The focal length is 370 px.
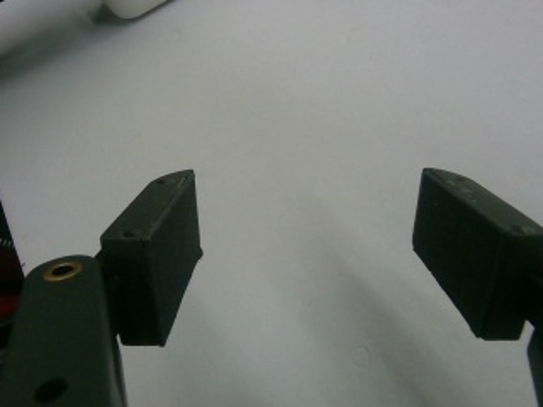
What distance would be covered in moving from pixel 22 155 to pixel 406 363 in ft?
0.90

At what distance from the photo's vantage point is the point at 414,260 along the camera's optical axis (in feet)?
0.47

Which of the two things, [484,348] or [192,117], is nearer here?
[484,348]

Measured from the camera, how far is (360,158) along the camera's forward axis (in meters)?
0.18

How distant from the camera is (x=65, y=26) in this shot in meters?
0.38

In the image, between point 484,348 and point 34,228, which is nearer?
point 484,348

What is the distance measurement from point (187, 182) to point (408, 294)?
9.2 centimetres

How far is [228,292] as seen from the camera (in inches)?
6.19

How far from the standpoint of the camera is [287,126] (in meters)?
0.21

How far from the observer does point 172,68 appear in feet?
0.90

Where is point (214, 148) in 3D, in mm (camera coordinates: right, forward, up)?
(-32, 212, 32)

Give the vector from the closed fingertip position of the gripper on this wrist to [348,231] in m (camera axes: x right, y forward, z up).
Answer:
(0.022, 0.048, -0.004)

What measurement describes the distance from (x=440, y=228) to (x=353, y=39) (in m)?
0.18

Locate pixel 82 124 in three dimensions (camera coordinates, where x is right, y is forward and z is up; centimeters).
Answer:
(-13.4, 26.3, 5.6)

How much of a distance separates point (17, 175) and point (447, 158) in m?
0.26

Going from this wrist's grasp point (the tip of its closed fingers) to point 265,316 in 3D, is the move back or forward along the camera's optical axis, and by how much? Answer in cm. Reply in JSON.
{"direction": "forward", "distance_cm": 3.5}

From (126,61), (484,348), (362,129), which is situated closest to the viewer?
(484,348)

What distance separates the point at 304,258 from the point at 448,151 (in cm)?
8.5

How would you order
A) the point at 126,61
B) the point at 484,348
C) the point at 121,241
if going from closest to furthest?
the point at 121,241 < the point at 484,348 < the point at 126,61

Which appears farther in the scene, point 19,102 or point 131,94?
point 19,102

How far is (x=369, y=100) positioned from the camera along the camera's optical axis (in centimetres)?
20.3

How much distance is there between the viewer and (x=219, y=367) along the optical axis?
140 millimetres

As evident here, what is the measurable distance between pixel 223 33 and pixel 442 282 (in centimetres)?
25.9

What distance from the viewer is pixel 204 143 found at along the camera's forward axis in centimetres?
21.7

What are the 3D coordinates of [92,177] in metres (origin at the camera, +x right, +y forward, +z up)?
(-0.109, 0.226, 0.016)

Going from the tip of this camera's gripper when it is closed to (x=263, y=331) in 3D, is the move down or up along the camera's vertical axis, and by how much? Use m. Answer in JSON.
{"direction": "down", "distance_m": 0.041}

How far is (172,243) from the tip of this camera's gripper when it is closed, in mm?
43
